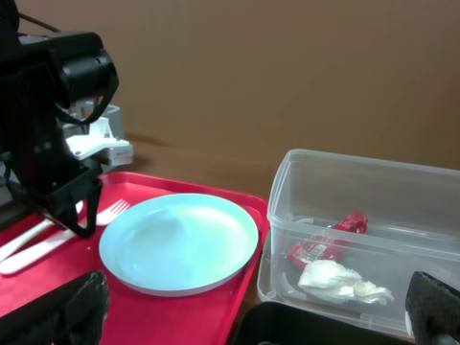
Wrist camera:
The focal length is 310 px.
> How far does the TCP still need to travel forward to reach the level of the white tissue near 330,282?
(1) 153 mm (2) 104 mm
(1)
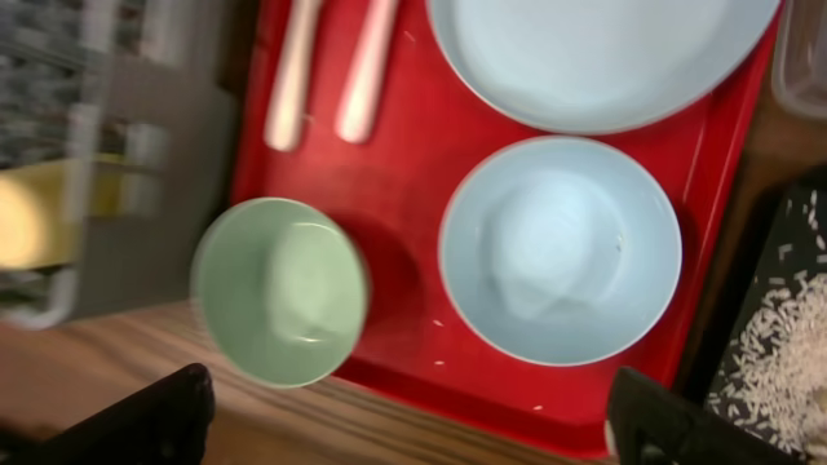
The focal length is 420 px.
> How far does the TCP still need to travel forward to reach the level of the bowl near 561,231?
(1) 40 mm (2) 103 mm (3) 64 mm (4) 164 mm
(4)
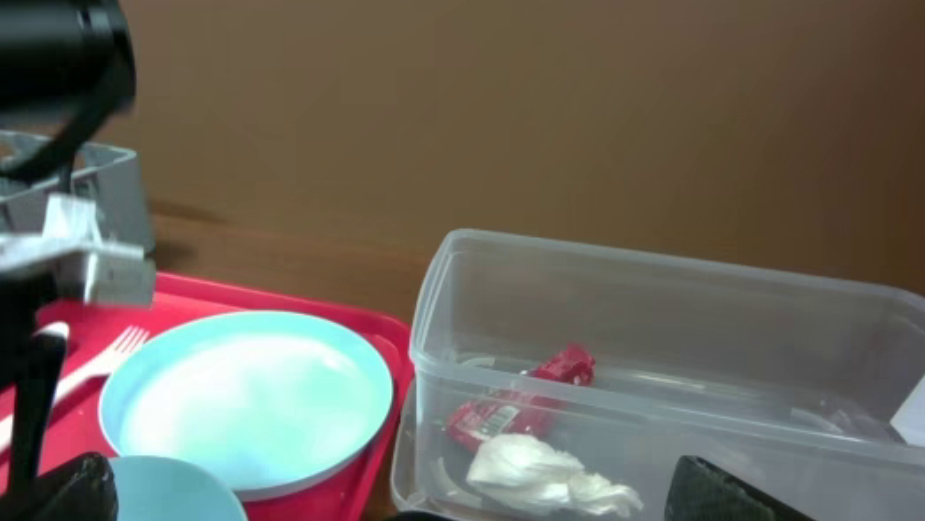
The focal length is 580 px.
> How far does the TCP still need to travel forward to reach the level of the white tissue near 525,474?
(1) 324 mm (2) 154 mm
(2)
